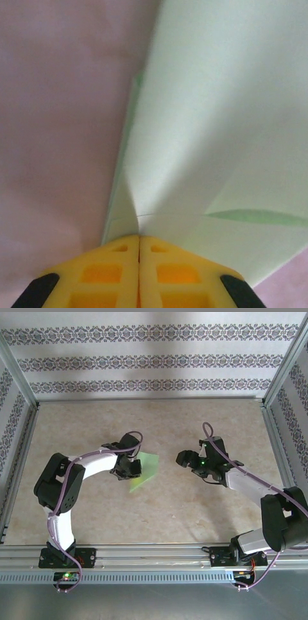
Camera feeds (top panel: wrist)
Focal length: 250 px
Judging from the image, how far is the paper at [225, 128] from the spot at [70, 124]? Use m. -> It comes to 0.055 m.
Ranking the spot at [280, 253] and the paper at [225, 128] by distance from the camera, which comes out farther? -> That would be the spot at [280, 253].
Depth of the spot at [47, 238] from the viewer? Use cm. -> The spot at [47, 238] sits about 8.2 cm away.
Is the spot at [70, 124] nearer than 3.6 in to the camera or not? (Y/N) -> Y
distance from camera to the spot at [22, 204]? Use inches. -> Around 3.0 in.
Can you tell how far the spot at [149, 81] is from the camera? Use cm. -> The spot at [149, 81] sits about 8.0 cm away.
